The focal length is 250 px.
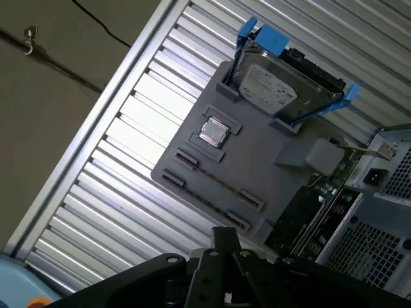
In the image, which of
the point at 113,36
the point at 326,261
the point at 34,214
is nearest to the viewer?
the point at 326,261

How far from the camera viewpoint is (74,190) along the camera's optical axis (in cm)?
37.6

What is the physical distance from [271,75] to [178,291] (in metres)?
0.22

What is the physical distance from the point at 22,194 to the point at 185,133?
1139 mm

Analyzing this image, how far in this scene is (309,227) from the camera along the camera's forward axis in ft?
0.99

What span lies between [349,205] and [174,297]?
30.8cm

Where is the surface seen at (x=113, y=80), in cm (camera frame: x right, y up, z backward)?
(-13.6, 11.3, -37.2)

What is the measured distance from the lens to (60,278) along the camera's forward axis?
375mm

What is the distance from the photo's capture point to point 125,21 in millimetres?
1129

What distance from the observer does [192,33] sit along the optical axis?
0.38 meters

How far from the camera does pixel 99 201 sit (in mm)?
376

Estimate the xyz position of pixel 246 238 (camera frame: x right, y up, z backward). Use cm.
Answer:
(5.9, -12.0, -37.2)

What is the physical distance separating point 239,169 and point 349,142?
0.17 metres

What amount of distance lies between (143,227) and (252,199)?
166mm

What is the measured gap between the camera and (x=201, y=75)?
1.239 feet

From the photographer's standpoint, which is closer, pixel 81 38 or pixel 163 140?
pixel 163 140

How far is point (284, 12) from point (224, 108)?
0.17 meters

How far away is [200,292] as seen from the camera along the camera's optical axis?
0.256 feet

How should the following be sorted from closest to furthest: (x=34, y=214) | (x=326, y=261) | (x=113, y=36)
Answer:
(x=326, y=261)
(x=34, y=214)
(x=113, y=36)

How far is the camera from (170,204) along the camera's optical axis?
37.8 centimetres

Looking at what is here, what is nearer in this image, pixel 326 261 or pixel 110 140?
pixel 326 261

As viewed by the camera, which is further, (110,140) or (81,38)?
(81,38)

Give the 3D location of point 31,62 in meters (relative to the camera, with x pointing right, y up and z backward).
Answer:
(-0.787, 0.425, -1.129)
